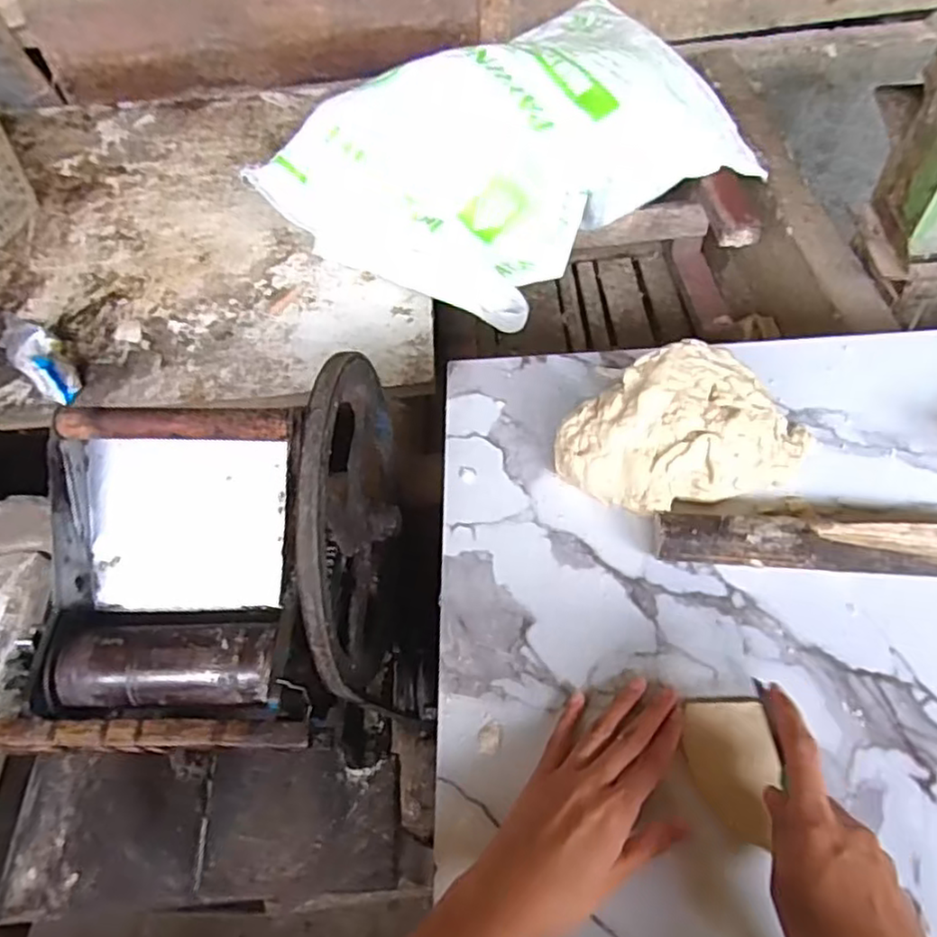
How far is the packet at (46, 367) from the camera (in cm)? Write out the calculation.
Edge pixels: (6, 322), (77, 396)
Real size ≈ 13.7 cm
Size in pixels = sqrt((77 - 6)^2 + (396 - 322)^2) = 103 px
Focal length ≈ 680 px
Depth = focal length * real size / size in pixels = 680 * 13.7 / 103 = 90.4 cm
